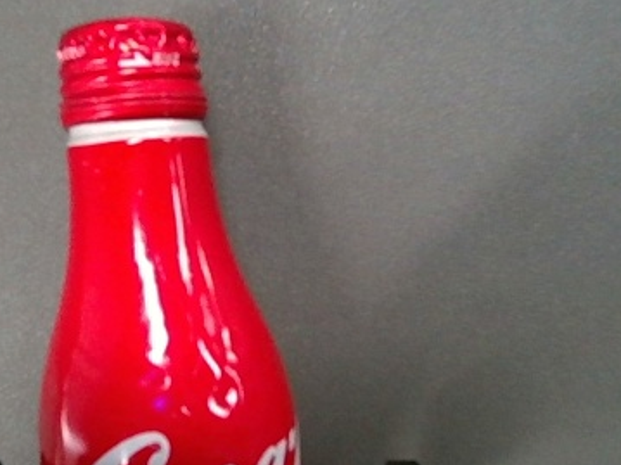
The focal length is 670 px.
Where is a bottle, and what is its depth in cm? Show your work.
Pixel: (165, 334)
Endpoints: (50, 348), (270, 335)
Span in the image = √((270 − 50)² + (348 − 335)²) = 220 px
Physical span ≈ 4.1 cm
Depth = focal length × physical span ÷ span in the image = 670 × 4.1 ÷ 220 = 12.5 cm
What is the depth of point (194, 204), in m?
0.122
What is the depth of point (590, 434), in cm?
15.7
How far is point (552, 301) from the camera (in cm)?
15.5
